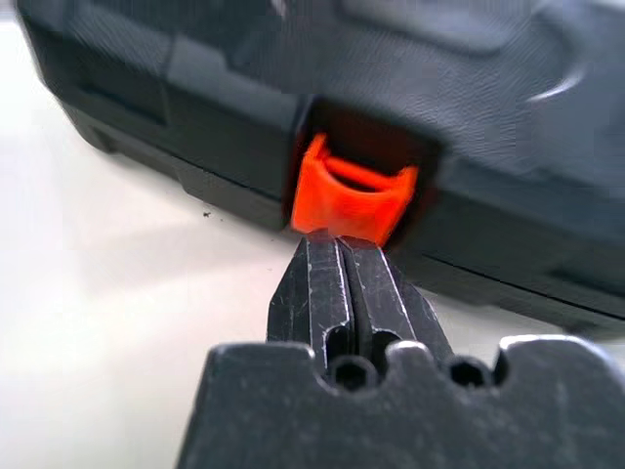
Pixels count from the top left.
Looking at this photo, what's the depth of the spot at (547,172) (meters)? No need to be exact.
0.09 meters

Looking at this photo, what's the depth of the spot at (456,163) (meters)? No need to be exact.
0.09 meters

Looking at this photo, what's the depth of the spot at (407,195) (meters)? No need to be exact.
0.10 meters

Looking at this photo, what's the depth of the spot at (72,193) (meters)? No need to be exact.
0.15 meters

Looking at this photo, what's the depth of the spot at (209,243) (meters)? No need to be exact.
0.15 meters

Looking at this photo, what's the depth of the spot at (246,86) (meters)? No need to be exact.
0.10 meters

